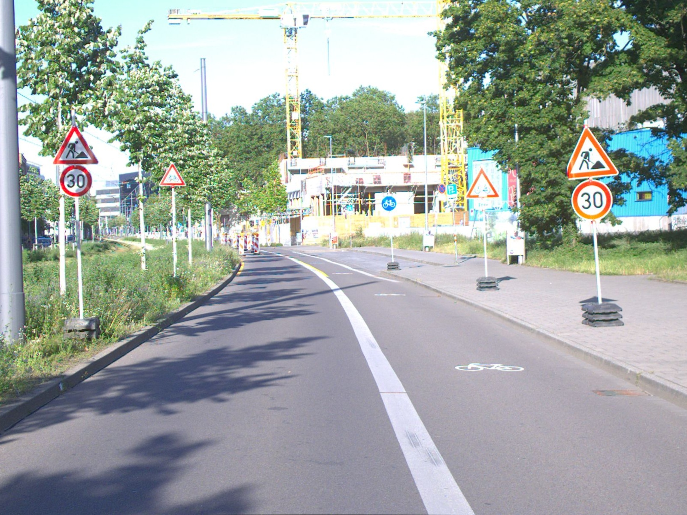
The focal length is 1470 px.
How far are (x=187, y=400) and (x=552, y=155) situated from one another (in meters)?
39.5

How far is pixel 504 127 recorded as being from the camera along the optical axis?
54871 mm

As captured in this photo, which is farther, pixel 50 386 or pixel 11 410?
pixel 50 386

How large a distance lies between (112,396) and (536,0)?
130ft

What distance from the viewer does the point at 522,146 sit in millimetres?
53496

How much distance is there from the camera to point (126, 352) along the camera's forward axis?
17560mm

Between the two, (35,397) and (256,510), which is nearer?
(256,510)

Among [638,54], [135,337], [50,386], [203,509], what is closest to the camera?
[203,509]

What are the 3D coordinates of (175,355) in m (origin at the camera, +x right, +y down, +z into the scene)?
(-2.08, 1.21, 18.20)

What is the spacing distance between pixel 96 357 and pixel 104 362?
763 mm

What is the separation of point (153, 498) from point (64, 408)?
4.42 metres

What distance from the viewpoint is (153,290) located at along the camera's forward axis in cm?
2552

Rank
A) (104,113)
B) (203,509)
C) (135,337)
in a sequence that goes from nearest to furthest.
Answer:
(203,509), (135,337), (104,113)

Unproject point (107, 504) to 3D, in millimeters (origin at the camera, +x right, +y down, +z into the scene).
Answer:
(-1348, 1402, 8391)

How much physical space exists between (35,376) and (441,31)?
4623 cm

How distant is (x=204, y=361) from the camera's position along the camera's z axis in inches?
696

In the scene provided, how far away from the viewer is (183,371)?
53.7 ft

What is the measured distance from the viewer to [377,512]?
27.0 feet

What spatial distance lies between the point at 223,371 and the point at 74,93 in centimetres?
820

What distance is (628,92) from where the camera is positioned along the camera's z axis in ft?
155

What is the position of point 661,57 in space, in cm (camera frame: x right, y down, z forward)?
(992, -619, 4603)

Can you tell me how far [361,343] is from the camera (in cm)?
2042

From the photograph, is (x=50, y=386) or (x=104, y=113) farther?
(x=104, y=113)
